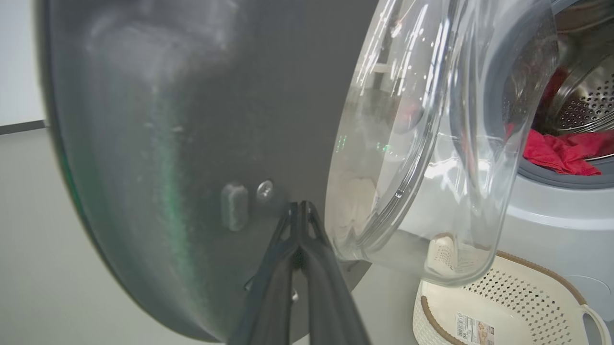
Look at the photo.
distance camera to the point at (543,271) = 42.3 cm
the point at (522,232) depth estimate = 44.5 cm
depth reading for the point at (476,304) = 49.6 cm
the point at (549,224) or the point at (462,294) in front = The point at (549,224)
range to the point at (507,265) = 47.1 cm
